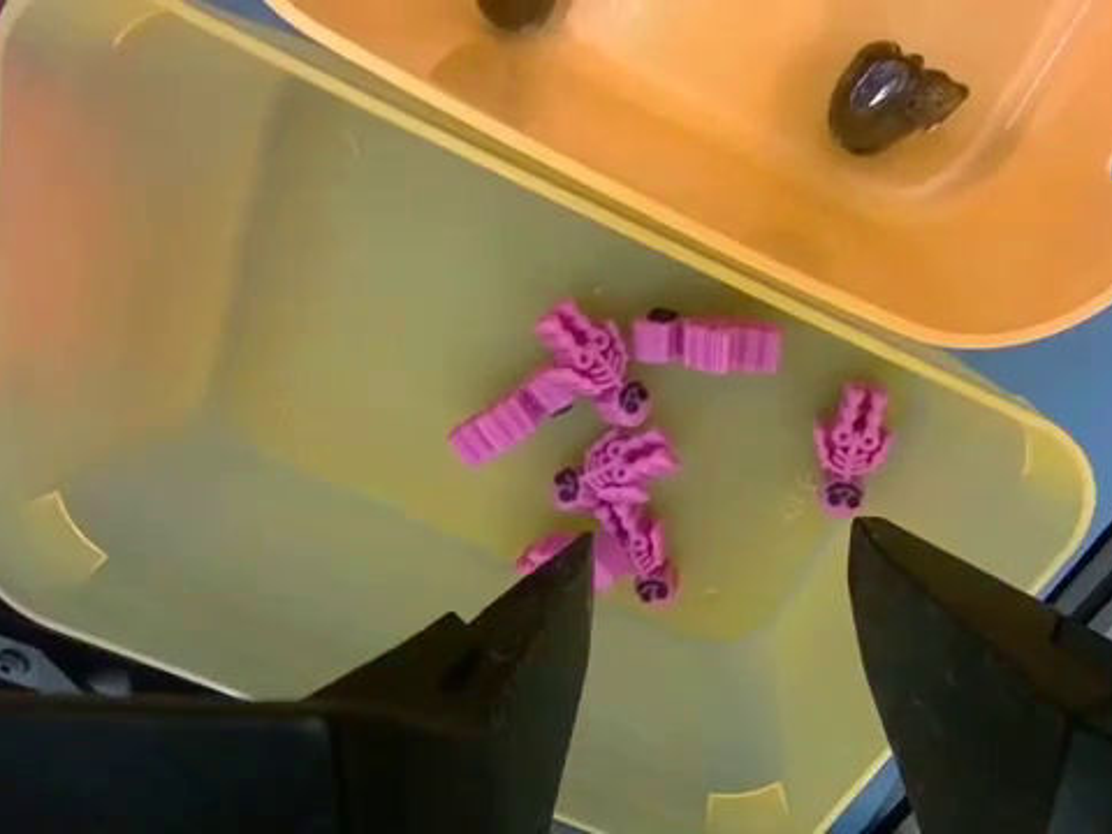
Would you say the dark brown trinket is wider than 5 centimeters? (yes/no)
No.
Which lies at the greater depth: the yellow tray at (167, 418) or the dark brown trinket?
yellow tray
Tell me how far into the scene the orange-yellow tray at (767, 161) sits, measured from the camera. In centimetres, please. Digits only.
16.0
